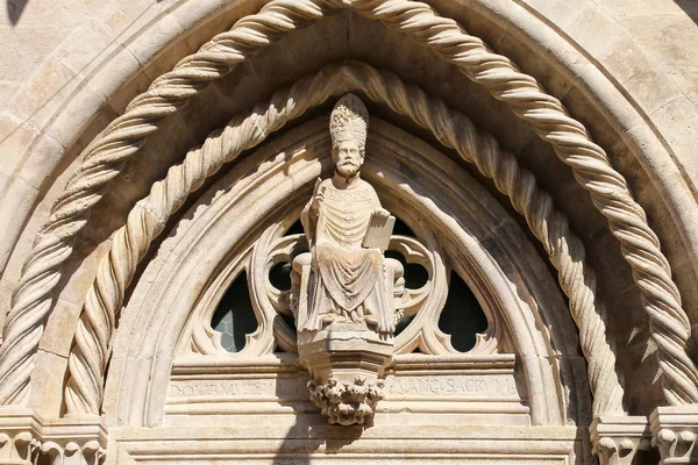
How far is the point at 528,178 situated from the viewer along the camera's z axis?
7477 millimetres

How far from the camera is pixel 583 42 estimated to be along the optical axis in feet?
23.3

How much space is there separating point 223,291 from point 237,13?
1753mm

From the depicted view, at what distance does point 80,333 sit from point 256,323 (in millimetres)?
1173

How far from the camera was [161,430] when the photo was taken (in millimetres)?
7098

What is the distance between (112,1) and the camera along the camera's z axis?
7.31m

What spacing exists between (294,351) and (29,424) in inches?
67.2

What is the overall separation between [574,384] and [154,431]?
2502 mm

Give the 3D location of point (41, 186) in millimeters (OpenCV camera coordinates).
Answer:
(-1792, -268, 7027)

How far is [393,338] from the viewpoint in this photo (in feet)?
24.1

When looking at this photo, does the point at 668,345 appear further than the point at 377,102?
No

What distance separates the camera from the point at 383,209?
7.53m

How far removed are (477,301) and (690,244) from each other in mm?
1527

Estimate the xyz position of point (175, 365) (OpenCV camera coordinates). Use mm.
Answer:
(-1064, 815, 7383)

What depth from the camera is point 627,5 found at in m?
7.25

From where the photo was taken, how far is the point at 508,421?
23.8 ft

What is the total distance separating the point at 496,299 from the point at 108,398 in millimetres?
2429

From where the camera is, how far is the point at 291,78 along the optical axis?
779cm

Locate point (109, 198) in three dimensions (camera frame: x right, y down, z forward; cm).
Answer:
(-147, -21, 740)
